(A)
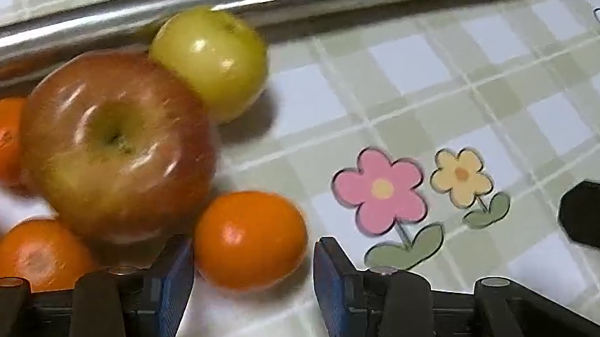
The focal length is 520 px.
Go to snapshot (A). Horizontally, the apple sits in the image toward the left.
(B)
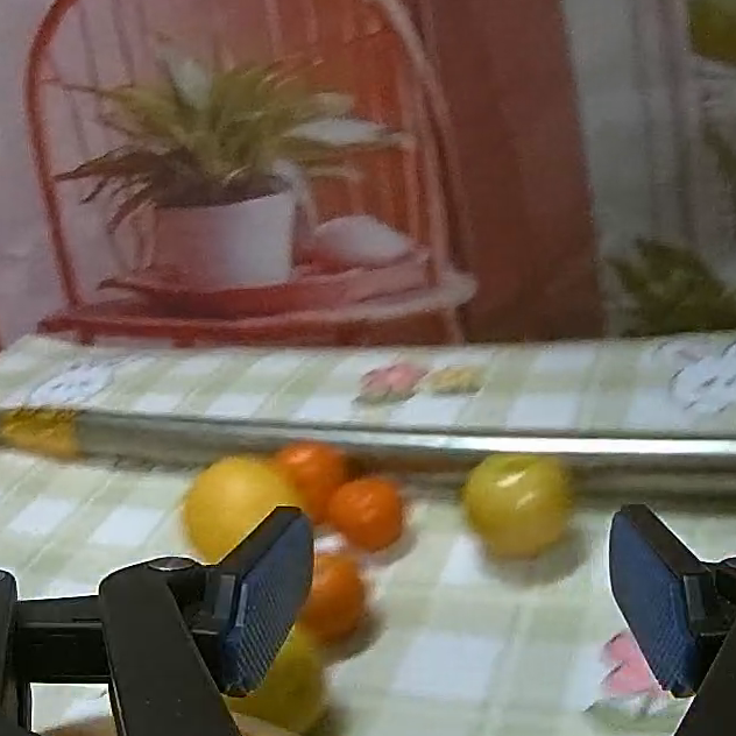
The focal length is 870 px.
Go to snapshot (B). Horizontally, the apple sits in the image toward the right.
